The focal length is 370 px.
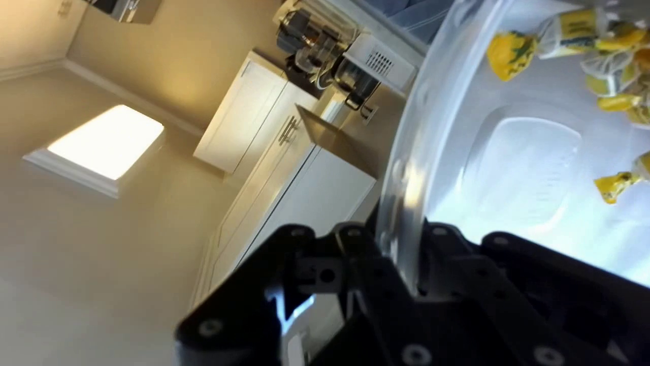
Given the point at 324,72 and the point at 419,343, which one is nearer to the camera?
the point at 419,343

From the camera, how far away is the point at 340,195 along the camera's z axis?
1851mm

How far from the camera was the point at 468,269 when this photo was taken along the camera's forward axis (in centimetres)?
9.9

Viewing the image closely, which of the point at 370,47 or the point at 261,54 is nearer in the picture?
the point at 370,47

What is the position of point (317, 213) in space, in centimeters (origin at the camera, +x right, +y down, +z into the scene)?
(-4.7, 14.5, 185.6)

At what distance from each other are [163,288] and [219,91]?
3.104m

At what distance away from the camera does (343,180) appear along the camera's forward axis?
6.000 feet

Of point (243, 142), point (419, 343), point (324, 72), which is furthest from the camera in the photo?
point (243, 142)

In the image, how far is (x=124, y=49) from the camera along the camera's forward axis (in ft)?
12.693

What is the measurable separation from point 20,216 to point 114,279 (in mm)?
508

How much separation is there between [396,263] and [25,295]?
1.611m

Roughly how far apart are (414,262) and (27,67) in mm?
3953

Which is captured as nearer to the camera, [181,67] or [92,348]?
[92,348]

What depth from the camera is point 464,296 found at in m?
0.095

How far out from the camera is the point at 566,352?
7.0 cm

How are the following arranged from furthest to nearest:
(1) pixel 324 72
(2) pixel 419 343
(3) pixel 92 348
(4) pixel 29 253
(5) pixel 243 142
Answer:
(5) pixel 243 142, (1) pixel 324 72, (4) pixel 29 253, (3) pixel 92 348, (2) pixel 419 343

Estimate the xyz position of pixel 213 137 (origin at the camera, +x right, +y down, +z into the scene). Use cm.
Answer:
(-122.3, -49.9, 399.3)

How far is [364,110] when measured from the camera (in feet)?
8.144

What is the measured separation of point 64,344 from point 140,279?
1.439 ft

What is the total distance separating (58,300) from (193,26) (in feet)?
11.356

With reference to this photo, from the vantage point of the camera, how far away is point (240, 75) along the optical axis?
4123mm

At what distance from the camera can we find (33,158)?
6.551 ft

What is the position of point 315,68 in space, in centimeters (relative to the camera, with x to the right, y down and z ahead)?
(-9.3, -89.6, 288.6)
